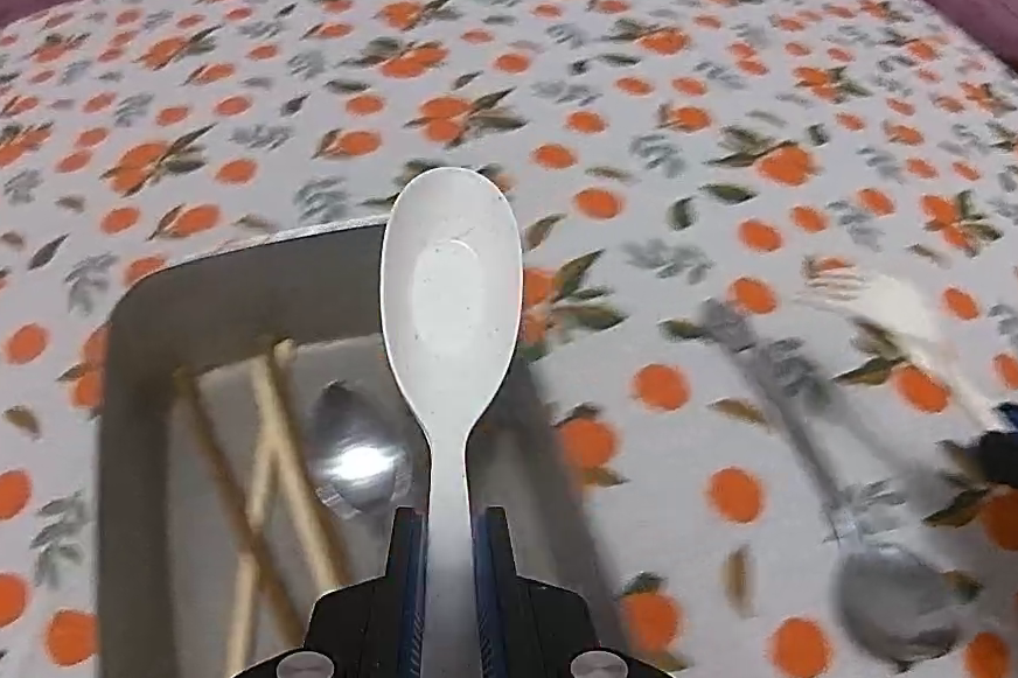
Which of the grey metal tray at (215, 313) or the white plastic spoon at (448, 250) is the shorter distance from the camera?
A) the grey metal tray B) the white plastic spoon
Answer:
B
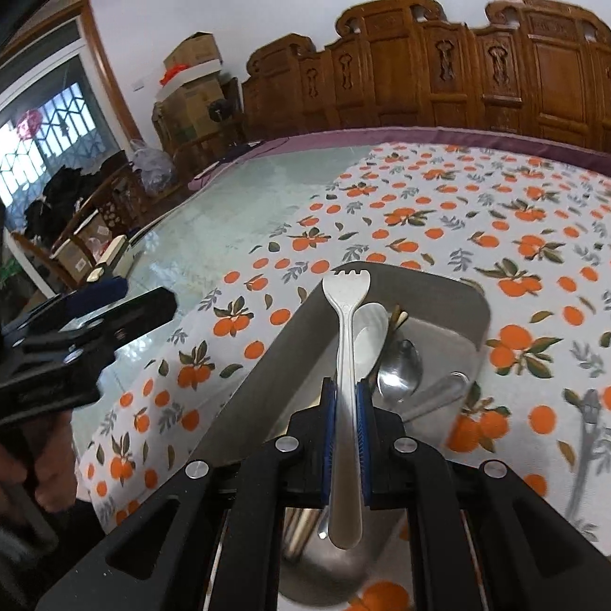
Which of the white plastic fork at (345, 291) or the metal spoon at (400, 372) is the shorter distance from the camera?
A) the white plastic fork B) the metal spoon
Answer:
A
